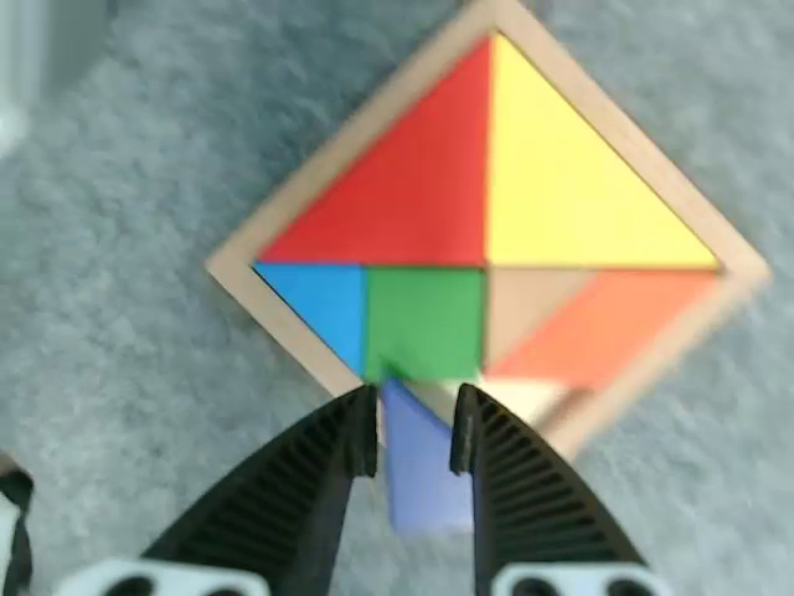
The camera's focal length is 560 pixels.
Scanning the image from right to left, is the yellow triangle at (568, 205) passed before the light blue triangle at (324, 292)?
Yes
From the camera's view, the space between the green square and the yellow triangle at (568, 205) lies on which side of the green square, right or left?
Right
